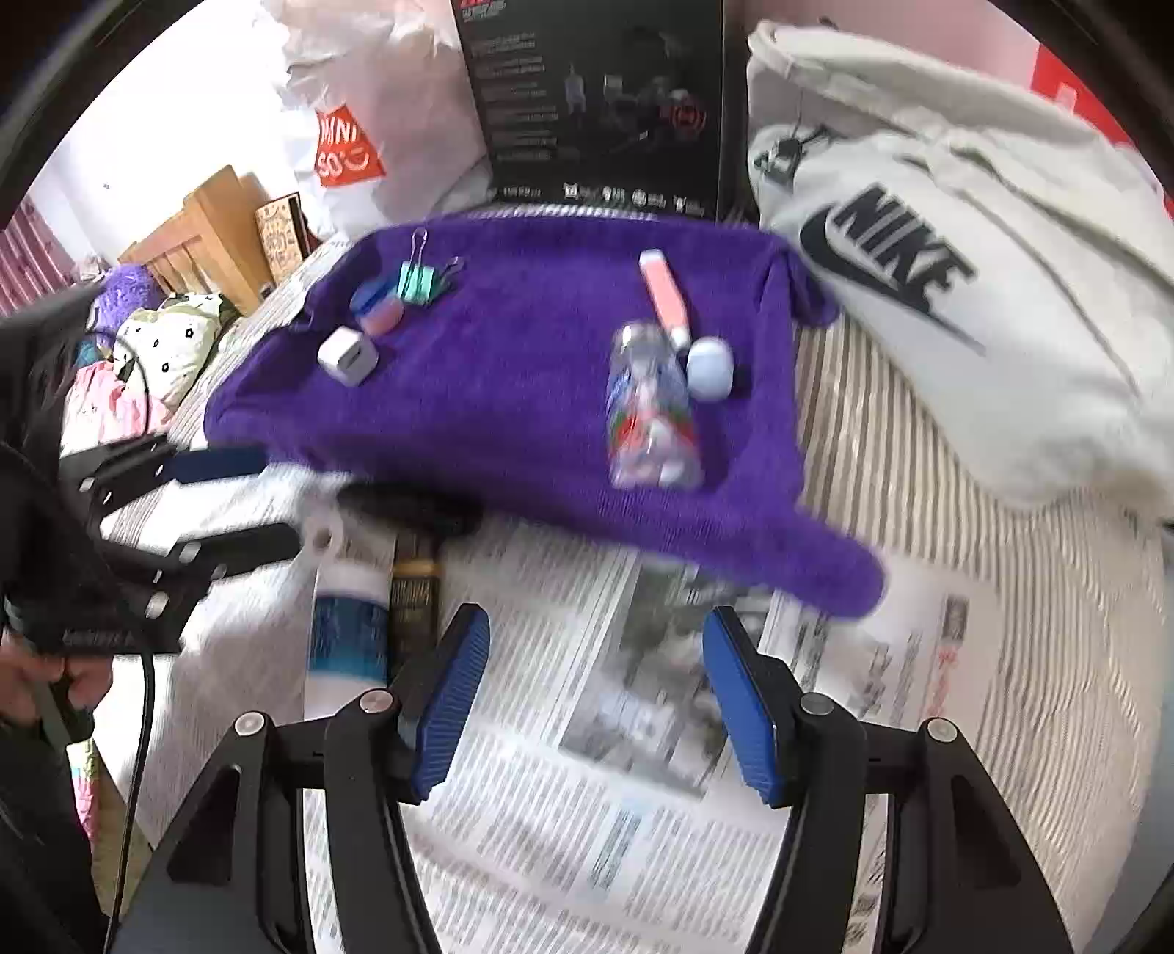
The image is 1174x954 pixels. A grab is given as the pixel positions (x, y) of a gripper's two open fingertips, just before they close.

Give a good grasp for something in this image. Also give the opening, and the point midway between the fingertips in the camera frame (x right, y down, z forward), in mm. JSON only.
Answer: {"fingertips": [[333, 389], [377, 345]], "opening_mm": 42, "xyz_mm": [-160, -88, 258]}

